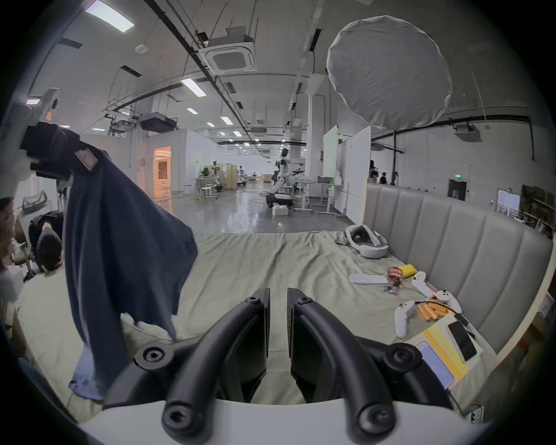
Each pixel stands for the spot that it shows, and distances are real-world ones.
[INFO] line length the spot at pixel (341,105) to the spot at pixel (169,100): 689 centimetres.
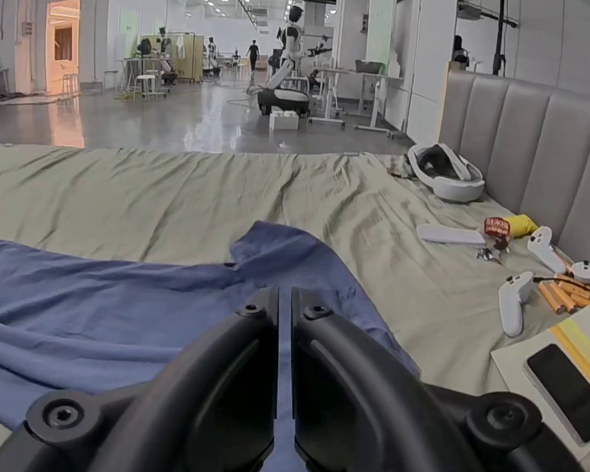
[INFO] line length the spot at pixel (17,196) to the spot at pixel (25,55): 739 centimetres.
